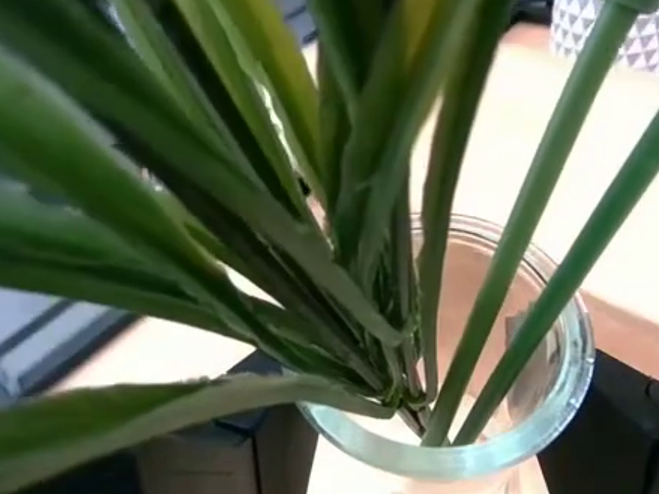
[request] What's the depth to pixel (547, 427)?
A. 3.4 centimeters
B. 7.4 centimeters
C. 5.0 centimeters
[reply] B
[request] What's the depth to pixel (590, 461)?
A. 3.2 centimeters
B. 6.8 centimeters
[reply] B
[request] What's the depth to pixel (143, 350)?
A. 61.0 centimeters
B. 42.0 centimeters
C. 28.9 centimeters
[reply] B
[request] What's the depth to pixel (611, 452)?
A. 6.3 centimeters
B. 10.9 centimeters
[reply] A
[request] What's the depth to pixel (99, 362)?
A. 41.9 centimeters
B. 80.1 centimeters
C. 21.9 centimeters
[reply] A
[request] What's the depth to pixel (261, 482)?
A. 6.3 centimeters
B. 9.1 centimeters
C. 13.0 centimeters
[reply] A
